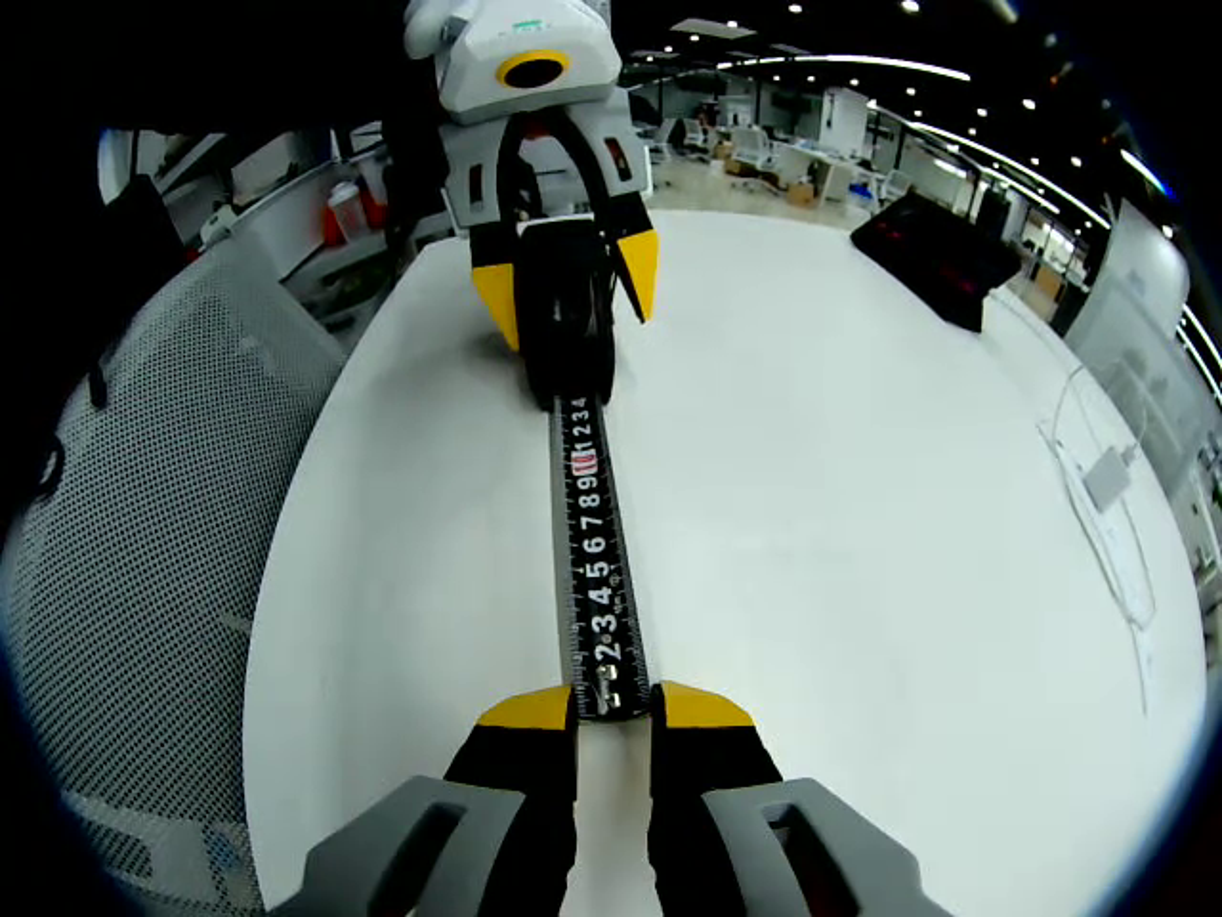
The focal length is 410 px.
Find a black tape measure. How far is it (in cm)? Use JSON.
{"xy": [592, 553], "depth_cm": 14.6}
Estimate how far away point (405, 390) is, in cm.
22.5
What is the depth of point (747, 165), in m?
3.088
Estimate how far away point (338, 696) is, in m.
0.118
